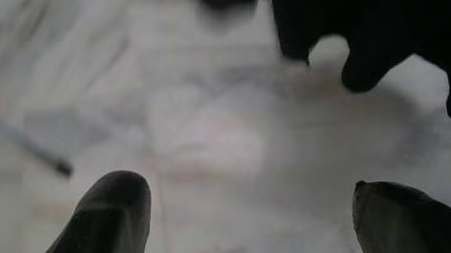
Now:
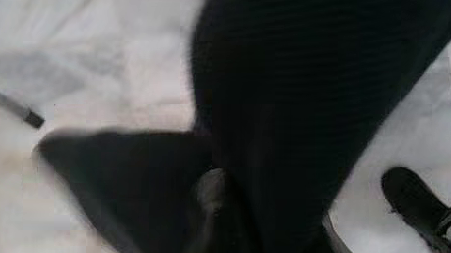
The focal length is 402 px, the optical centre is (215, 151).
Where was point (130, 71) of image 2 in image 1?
[153, 120]
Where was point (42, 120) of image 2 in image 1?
[72, 168]
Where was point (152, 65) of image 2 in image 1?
[173, 114]
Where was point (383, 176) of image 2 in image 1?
hidden
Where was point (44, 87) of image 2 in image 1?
[74, 139]
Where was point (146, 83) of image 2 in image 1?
[167, 130]
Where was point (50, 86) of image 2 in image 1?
[80, 137]
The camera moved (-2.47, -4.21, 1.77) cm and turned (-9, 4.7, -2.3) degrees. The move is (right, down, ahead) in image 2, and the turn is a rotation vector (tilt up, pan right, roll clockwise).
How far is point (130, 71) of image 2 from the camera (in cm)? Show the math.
Same point in image 1: (153, 120)
Lens distortion: small
Corrected for the turn = (153, 120) rotated by (9, -4.7, 2.3) degrees = (119, 51)
Disparity in y = 51 - 71 = -20 px
Pixels from centre = 51 - 151 = -100 px
Depth = (focal length * move down - pixels from centre * move ahead) / disparity = (402 * (-4.21) - (-100) * 1.77) / (-20) = (-1692.42 - (-177)) / (-20) = -1515.42 / (-20) = 75.8 cm
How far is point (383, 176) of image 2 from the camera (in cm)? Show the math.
Same point in image 1: hidden, so can't triangulate
Estimated depth ~ 69.7 cm
